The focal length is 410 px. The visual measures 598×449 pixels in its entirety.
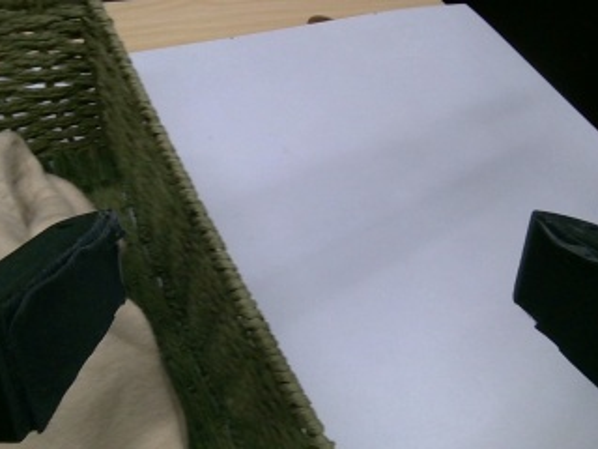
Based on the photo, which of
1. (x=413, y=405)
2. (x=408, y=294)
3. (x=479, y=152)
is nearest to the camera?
(x=413, y=405)

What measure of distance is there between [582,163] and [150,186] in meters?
0.497

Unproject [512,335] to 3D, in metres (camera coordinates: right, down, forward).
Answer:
(0.172, 0.090, 0.327)

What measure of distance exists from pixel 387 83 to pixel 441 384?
0.309 m

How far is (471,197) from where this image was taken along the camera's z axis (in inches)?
15.49

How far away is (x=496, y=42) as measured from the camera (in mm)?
566

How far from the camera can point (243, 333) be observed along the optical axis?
0.509ft

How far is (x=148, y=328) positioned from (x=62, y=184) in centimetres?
10.8

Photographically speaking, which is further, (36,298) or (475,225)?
(475,225)

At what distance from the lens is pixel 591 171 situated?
48.0 centimetres

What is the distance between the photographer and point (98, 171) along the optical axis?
282 millimetres

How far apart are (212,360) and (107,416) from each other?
0.062m

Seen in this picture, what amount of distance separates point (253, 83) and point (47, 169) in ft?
0.633

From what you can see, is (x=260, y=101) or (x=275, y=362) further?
(x=260, y=101)

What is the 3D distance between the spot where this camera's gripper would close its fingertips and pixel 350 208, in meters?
0.232

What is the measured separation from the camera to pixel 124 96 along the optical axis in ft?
0.651

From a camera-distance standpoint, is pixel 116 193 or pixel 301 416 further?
pixel 116 193

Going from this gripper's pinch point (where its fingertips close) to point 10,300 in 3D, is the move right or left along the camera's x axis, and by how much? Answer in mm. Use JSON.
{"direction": "left", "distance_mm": 51}

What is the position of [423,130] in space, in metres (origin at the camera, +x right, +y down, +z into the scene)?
(0.129, -0.098, 0.421)

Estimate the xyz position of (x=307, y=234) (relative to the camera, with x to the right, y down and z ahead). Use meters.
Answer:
(0.006, 0.008, 0.316)

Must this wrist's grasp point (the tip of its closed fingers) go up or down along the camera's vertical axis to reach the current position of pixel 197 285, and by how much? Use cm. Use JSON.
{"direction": "down", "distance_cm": 2.6}

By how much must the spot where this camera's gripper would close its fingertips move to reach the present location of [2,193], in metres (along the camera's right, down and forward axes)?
(-0.135, -0.015, 0.059)

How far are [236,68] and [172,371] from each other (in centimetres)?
27.8

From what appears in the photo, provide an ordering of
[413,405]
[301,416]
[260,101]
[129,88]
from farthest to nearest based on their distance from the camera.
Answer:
[260,101]
[413,405]
[129,88]
[301,416]

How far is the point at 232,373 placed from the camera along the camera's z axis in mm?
185

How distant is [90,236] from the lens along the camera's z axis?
0.261 feet

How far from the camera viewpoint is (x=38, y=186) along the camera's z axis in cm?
20.3
